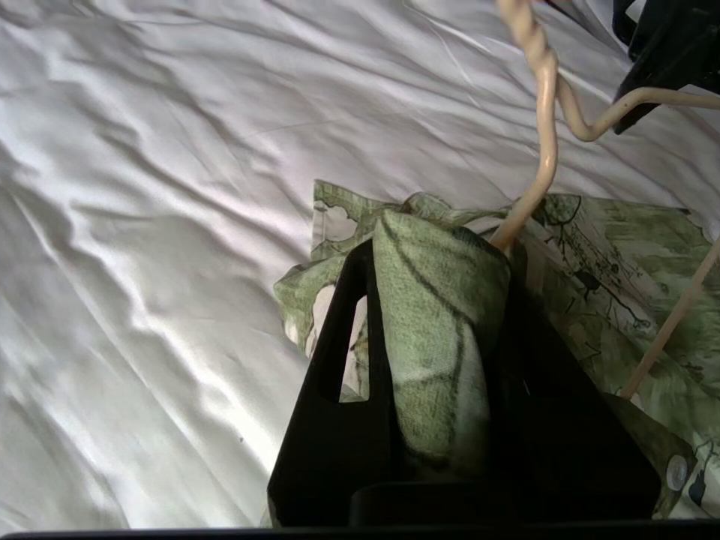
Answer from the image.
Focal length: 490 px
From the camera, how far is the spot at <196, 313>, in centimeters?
It's about 27.6 centimeters away.
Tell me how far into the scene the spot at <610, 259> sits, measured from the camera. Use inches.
Estimated at 13.8 inches.
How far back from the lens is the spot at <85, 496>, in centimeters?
The spot at <85, 496> sits about 22.5 centimeters away.
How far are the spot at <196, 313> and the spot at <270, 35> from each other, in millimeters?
approx 256 millimeters
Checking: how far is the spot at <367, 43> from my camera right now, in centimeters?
Depth: 42.8 centimeters.
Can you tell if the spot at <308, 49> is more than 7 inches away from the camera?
yes
